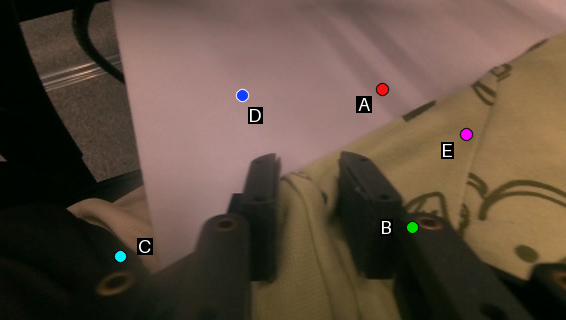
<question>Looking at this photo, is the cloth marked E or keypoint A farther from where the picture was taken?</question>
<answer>keypoint A</answer>
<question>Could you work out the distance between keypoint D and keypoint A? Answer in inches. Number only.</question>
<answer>2.8</answer>
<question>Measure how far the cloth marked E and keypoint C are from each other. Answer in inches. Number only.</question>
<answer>8.5</answer>
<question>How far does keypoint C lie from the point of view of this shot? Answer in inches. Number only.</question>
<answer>7.8</answer>
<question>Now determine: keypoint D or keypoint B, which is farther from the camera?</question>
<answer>keypoint D</answer>
